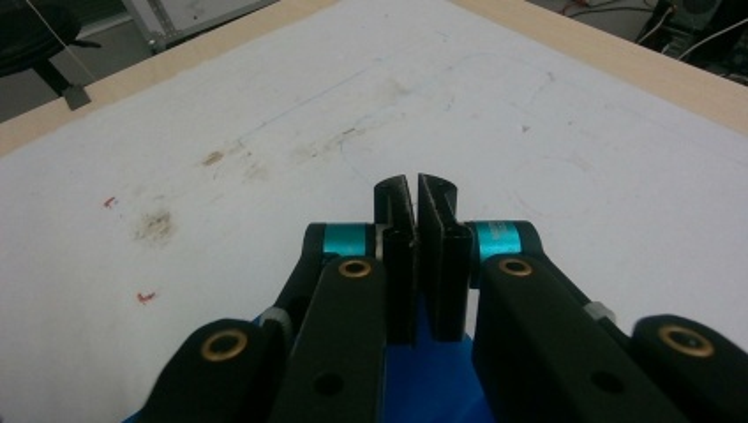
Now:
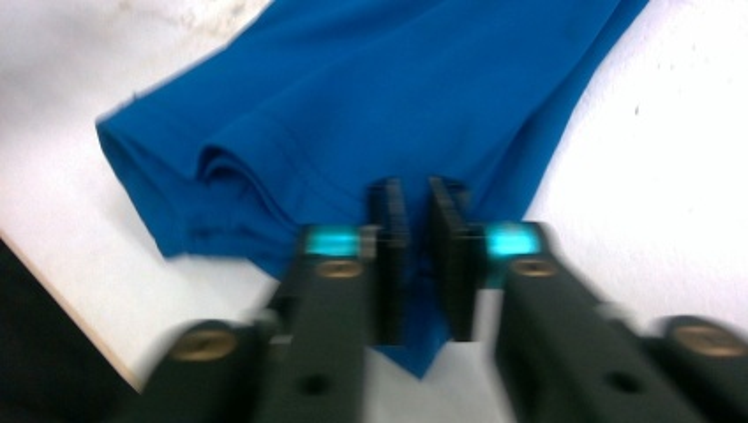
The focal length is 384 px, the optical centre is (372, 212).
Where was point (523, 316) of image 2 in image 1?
on the gripper
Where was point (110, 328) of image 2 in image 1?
out of view
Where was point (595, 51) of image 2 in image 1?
out of view
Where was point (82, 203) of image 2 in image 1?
out of view
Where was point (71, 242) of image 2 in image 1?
out of view
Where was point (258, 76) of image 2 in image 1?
out of view
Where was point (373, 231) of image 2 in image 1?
on the gripper
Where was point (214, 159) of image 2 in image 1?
out of view
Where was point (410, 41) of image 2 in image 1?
out of view
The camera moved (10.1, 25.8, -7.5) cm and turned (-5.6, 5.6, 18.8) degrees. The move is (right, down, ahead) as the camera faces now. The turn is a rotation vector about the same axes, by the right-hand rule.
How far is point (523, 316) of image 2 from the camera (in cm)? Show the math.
Match in image 1: it moves with the camera, so can't triangulate
Depth ≈ 6.2 cm
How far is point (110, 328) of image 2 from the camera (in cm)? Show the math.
Match in image 1: out of view, so can't triangulate
Depth ≈ 14.5 cm
